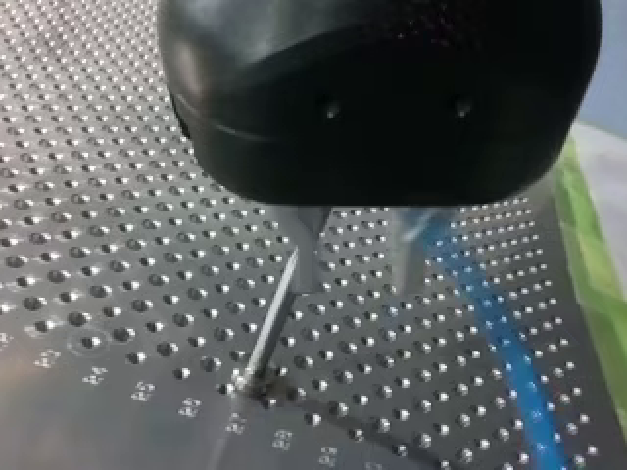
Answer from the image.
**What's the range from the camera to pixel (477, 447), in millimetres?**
272 mm

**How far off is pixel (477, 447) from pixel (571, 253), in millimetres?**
238 mm

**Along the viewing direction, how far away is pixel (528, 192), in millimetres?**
528 mm

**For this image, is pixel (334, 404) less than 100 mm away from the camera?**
no

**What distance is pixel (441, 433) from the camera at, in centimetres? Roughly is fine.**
27 cm

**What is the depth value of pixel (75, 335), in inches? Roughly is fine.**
10 in

